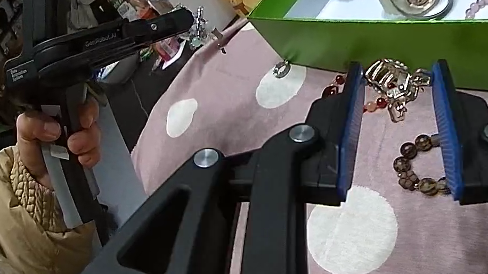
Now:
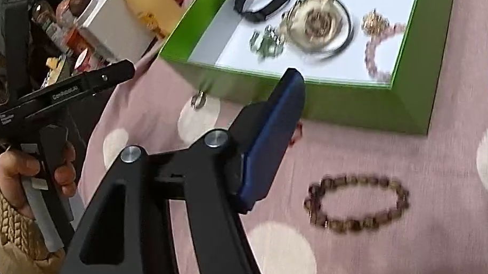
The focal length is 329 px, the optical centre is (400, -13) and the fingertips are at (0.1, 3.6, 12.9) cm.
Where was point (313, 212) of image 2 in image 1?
[403, 173]
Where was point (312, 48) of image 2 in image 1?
[413, 13]
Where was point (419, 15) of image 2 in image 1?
out of view
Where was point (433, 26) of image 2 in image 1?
out of view
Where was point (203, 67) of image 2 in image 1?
[301, 22]
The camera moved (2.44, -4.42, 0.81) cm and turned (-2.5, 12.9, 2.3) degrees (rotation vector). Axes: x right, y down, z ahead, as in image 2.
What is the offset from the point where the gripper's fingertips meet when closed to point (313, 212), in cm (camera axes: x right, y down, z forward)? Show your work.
Match in image 1: (403, 173)
Lens distortion: too large to triangulate
Depth by eye ≈ 18.7 cm
Right of the camera ≈ -6.2 cm
Down from the camera ≈ 16.0 cm
From the fingertips = (right, down, depth) - fingertips = (-6.2, 16.0, 18.7) - (0.1, 3.6, 12.9) = (-6.3, 12.4, 5.8) cm
Would closing now pinch that exact spot? no
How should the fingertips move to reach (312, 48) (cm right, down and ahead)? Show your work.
Match in image 1: (413, 13)
Lens distortion: small
Without the rotation = (413, 13) rotated by (2.5, -12.9, -2.3) degrees = (339, 0)
Disparity in y = 0 - 48 = -48 px
Pixels from centre = 0 - (-13) = 13 px
Depth = (focal length · move down - pixels from centre · move ahead) / disparity = (329 · (-4.42) - 13 · 0.81) / (-48) = (-1454.18 - 10.53) / (-48) = -1464.71 / (-48) = 30.5 cm
Right of the camera ≈ -8.4 cm
Down from the camera ≈ 5.8 cm
From the fingertips = (right, down, depth) - fingertips = (-8.4, 5.8, 30.5) - (0.1, 3.6, 12.9) = (-8.5, 2.2, 17.6) cm
Would closing now pinch that exact spot? no
